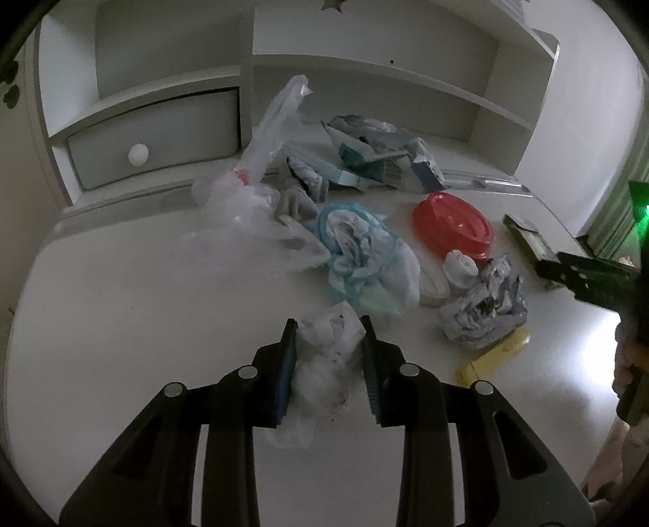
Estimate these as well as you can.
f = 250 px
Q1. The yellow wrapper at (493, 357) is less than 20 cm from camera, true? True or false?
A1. true

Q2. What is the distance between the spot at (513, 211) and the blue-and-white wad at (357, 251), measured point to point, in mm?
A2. 295 mm

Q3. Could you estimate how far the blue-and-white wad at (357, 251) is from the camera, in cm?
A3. 14.3 cm

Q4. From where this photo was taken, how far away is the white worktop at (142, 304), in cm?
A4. 13.3 cm

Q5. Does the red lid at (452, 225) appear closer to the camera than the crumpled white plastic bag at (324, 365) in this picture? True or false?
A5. false

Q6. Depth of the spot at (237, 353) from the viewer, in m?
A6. 0.125 m

